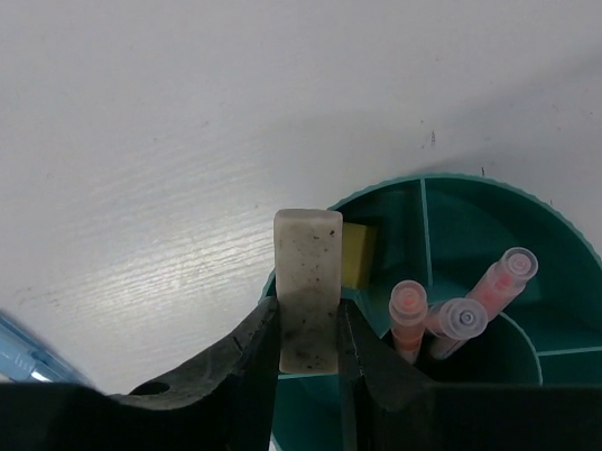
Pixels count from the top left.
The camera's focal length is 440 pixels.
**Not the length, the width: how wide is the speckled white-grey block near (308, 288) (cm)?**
I'd put it at 2.0 cm.

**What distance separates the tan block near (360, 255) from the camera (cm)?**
Around 21.4 cm.

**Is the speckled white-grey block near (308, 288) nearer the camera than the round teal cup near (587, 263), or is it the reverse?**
The speckled white-grey block, by the look of it.

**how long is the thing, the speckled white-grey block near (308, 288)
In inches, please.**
About 2.2 in, I think.

